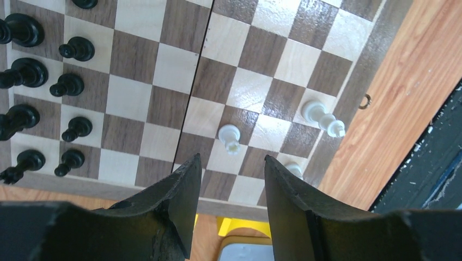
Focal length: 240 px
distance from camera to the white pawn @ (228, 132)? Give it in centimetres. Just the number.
19.6
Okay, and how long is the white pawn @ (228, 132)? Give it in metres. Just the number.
0.024
